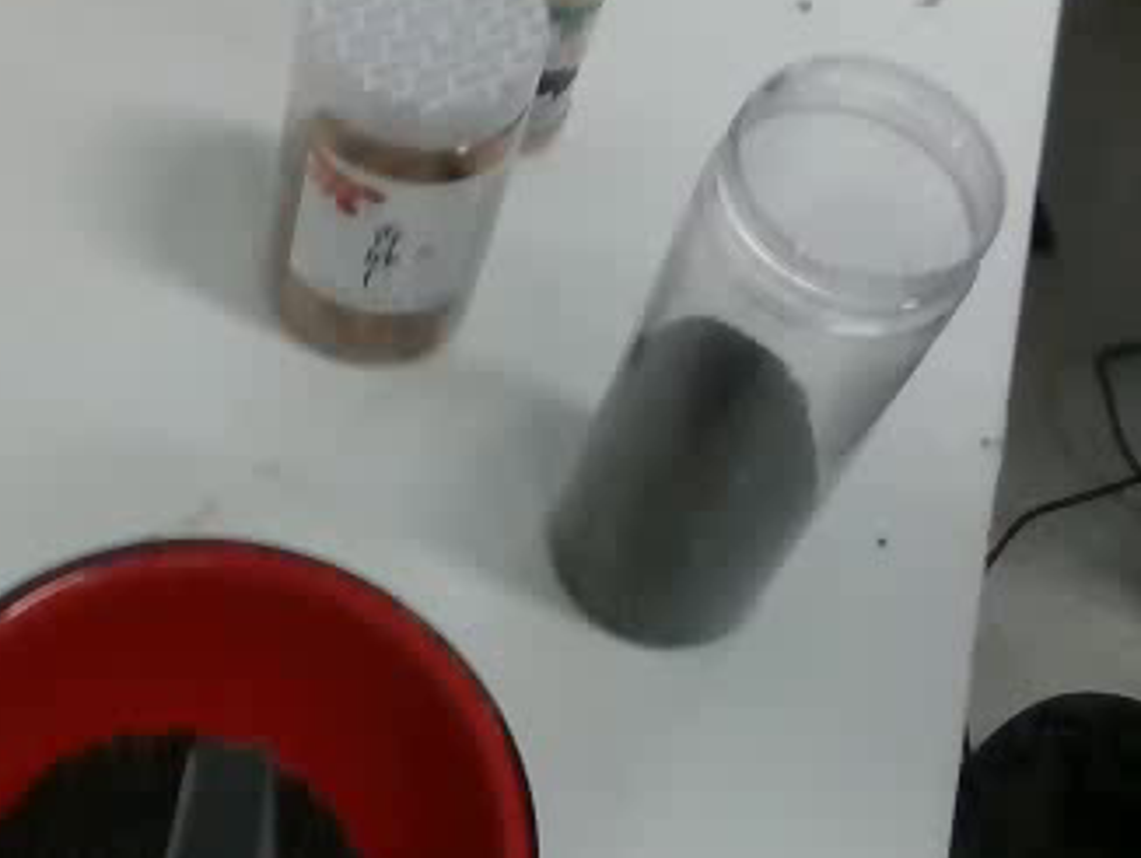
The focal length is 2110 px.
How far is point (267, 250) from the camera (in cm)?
63.6
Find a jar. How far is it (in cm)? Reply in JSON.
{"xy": [418, 15], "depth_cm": 53.3}
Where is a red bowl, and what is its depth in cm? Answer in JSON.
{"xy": [225, 639], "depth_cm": 53.5}
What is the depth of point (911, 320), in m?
0.46
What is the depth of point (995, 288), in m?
0.67
